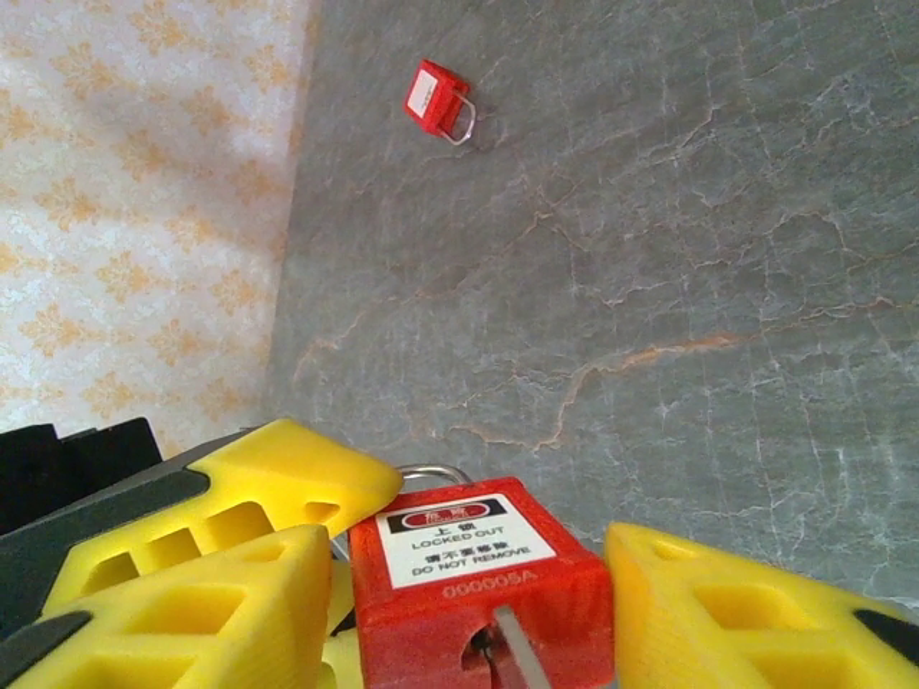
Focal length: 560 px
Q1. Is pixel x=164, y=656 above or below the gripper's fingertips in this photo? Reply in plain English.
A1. In the photo, pixel x=164, y=656 is below the gripper's fingertips.

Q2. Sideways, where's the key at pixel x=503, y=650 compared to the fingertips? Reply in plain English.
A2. The arm's lateral step to align the jaws with the key at pixel x=503, y=650 is 0.2 in right.

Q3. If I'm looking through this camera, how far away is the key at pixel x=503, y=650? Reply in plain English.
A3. The key at pixel x=503, y=650 sits 3.2 in from the camera.

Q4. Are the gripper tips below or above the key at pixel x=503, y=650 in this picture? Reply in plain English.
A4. In the picture, the gripper tips are above the key at pixel x=503, y=650.

